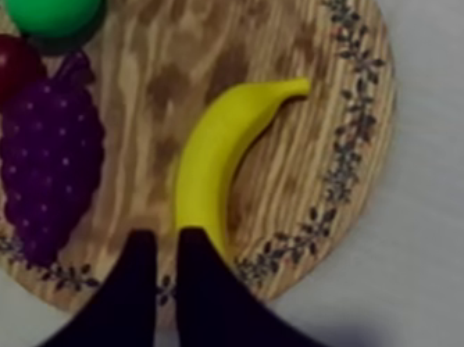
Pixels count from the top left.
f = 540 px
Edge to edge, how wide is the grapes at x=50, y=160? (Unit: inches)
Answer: 2.7 in
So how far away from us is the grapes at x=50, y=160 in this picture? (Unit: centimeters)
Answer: 32.9 cm
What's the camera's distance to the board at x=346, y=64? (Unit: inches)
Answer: 13.2 in
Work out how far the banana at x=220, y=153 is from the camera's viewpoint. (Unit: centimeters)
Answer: 32.4 cm
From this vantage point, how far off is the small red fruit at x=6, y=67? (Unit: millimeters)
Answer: 362 mm
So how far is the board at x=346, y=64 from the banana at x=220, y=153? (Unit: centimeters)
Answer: 10.5 cm
